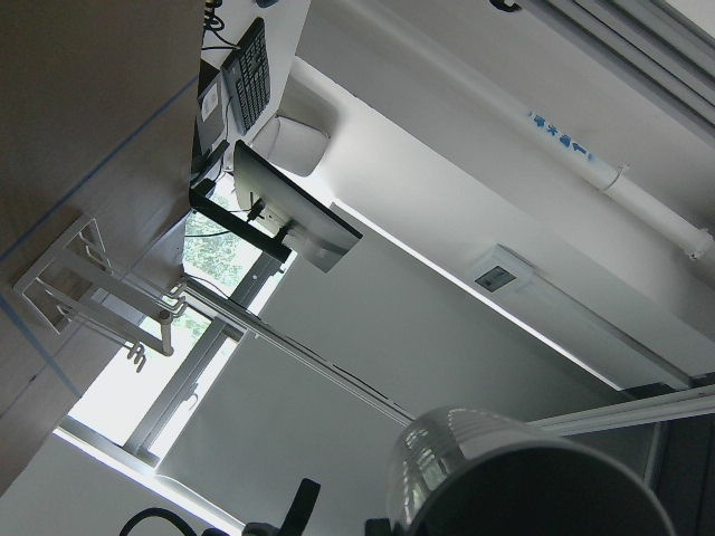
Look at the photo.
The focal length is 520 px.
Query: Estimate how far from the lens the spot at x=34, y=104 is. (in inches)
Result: 18.6in
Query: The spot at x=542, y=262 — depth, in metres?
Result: 2.623m
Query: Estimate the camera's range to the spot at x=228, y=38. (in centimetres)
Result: 105.4cm
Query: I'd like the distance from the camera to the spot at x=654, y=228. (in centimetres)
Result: 255.0cm
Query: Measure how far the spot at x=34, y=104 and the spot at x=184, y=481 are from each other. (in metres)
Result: 2.206m
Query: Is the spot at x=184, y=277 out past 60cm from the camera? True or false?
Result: true
